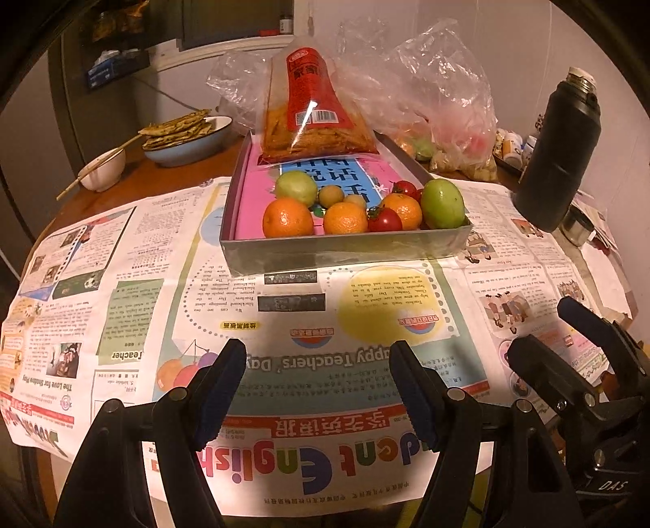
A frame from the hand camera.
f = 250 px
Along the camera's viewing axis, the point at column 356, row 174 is 31.2 cm out.
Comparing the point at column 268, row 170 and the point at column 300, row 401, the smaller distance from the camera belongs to the point at column 300, row 401.
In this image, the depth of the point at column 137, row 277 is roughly 20.0 cm.
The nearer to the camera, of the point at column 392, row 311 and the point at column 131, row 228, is the point at column 392, row 311.
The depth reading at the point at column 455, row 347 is 17.0 cm.
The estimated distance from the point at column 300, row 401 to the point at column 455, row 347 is 12.3 cm.
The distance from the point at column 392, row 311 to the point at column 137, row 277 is 23.9 cm.
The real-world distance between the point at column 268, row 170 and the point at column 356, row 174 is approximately 12.0 cm.
